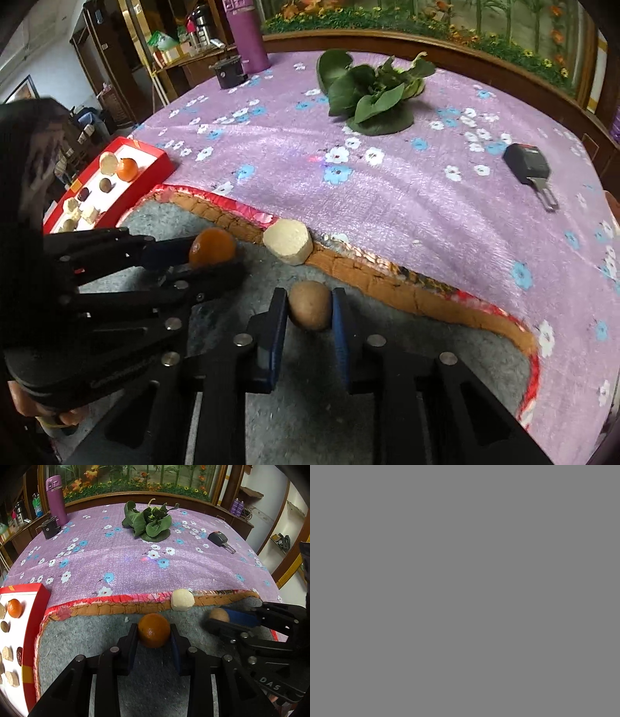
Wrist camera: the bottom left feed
**Question:** Edge to edge, how wide is the round orange fruit seen at 154,630?
(a) 2.9 cm
(b) 1.6 cm
**Answer:** a

**Question:** Between the metal tongue seen at 229,548 and the grey felt underlay seen at 93,635, what's closest to the camera?
(a) the metal tongue
(b) the grey felt underlay
**Answer:** b

